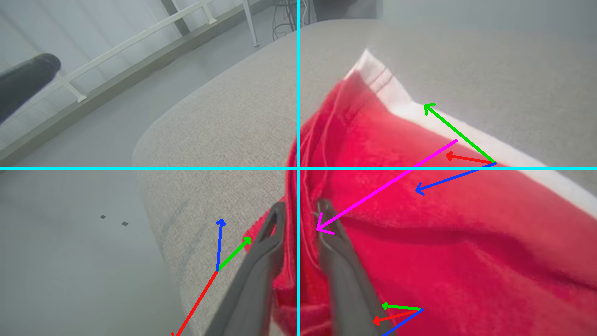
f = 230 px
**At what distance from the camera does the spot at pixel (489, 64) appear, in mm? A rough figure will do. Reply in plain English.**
I'd estimate 253 mm.

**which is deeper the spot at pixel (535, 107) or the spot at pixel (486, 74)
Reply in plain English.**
Farther: the spot at pixel (486, 74)

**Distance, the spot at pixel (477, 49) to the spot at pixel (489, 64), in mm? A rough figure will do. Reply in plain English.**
Straight line: 28 mm.

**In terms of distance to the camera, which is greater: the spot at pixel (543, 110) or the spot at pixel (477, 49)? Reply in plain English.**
That's the spot at pixel (477, 49).

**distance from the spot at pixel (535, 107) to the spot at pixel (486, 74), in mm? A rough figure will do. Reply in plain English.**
About 71 mm, straight-line.

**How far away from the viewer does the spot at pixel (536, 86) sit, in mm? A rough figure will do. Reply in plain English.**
The depth is 211 mm.

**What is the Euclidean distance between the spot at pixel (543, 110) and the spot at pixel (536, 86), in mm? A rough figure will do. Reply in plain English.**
40 mm or so.

